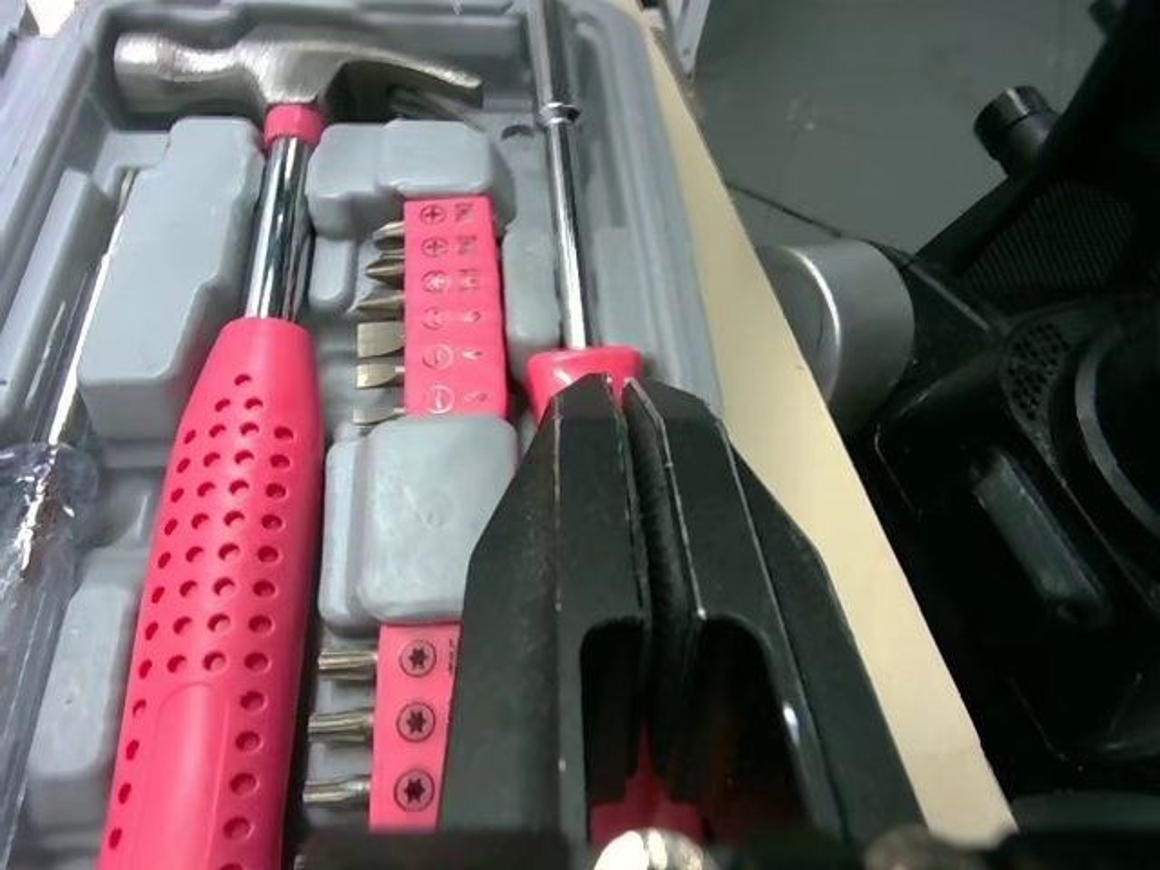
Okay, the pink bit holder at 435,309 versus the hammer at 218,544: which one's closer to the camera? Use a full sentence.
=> Of the pink bit holder at 435,309 and the hammer at 218,544, the lower depth value goes to the hammer.
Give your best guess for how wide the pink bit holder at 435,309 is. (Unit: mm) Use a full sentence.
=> The real width of the pink bit holder at 435,309 is roughly 16 millimeters.
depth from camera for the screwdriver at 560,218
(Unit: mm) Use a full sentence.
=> Looking through the camera, the screwdriver at 560,218 is about 127 millimeters away.
